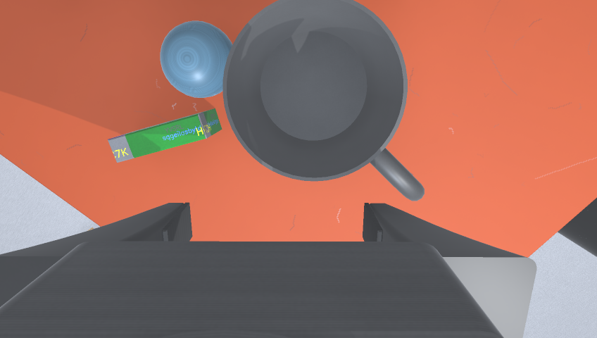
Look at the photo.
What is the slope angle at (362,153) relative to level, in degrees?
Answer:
86°
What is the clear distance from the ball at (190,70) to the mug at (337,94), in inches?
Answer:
0.4 inches
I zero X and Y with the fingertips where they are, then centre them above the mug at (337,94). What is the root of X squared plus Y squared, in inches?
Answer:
2.4 inches
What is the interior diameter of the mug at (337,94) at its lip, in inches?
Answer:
2.9 inches
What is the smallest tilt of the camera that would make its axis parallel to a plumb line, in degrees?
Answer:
15°
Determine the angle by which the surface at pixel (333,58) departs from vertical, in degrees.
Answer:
90°
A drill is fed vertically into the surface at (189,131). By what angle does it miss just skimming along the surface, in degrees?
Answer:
90°
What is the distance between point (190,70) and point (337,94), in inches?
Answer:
3.3 inches
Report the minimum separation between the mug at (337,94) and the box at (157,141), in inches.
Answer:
1.0 inches
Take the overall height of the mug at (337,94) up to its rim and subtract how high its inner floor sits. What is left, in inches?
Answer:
2.6 inches
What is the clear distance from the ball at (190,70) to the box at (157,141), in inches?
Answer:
0.3 inches
